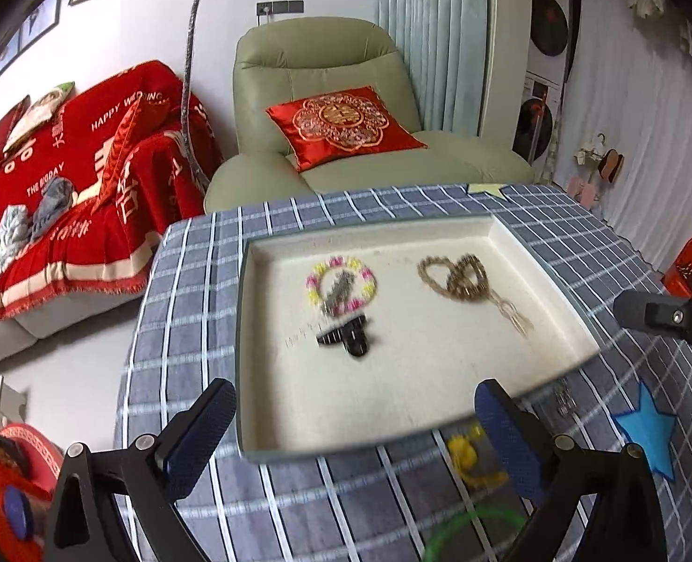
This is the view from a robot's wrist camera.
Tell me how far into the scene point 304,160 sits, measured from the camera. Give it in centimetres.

around 79.1 cm

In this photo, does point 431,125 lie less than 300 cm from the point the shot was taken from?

yes

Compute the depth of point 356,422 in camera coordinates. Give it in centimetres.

around 17.6 cm

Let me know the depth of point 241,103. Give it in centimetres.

around 92.0 cm

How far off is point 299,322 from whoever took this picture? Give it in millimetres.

around 238 mm

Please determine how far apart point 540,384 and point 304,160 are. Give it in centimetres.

around 80.5 cm

